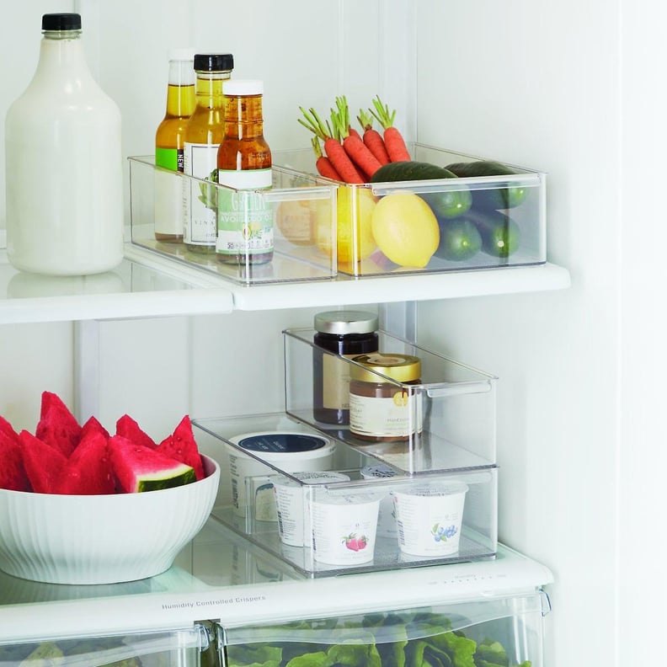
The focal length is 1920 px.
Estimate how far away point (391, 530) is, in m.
2.09
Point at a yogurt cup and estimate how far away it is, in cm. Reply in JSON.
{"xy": [277, 456], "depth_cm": 214.3}
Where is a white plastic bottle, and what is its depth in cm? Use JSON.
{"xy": [63, 162], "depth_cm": 188.7}
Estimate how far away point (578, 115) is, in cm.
193.3
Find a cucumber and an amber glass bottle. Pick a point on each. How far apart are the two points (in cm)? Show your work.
Cucumber: at (428, 173), depth: about 196.8 cm
Amber glass bottle: at (205, 151), depth: about 202.4 cm
Gap across the image: about 23.5 cm
Depth gap = 202.4 - 196.8 = 5.6 cm
Total distance = sqrt(gap across the image^2 + depth gap^2) = sqrt(23.5^2 + 5.6^2) = 24.2 cm
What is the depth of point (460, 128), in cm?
216.9
